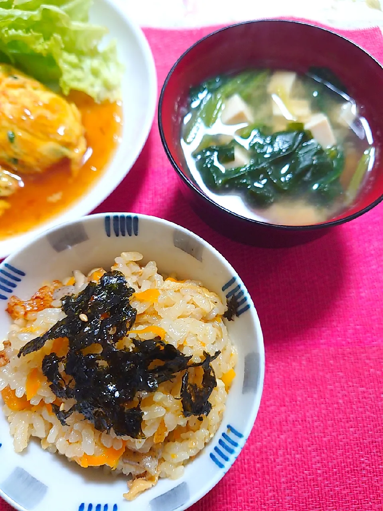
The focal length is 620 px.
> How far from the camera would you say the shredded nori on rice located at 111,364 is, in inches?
The distance from the camera to the shredded nori on rice located at 111,364 is 10.0in.
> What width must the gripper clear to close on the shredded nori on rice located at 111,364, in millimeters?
A gripper closing on the shredded nori on rice located at 111,364 needs an opening of about 61mm.
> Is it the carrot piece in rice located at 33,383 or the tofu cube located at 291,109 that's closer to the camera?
Between the carrot piece in rice located at 33,383 and the tofu cube located at 291,109, the one closer to the camera is the carrot piece in rice.
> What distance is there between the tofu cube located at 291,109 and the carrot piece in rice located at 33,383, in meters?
The carrot piece in rice located at 33,383 lies at a distance from the tofu cube located at 291,109 of about 0.197m.
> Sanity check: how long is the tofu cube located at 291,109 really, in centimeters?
The estimate for the length of the tofu cube located at 291,109 is 2.1cm.
